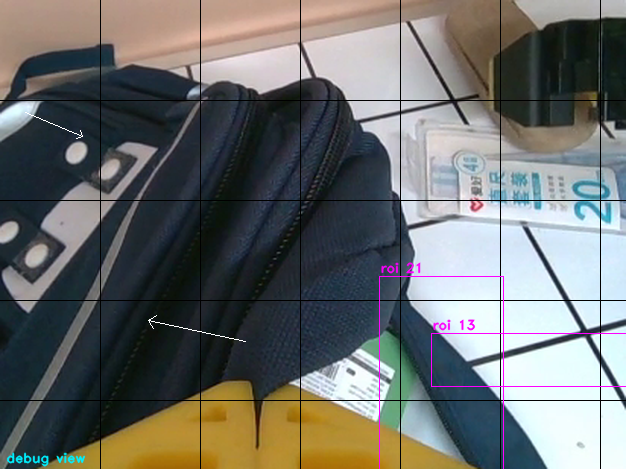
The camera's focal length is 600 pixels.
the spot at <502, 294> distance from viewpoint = 410 mm
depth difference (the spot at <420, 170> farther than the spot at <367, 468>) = 381 mm
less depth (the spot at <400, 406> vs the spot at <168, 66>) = the spot at <400, 406>
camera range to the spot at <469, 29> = 506 mm
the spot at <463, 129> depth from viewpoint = 475 mm
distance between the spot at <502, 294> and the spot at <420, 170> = 108 mm
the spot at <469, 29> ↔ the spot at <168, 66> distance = 258 mm
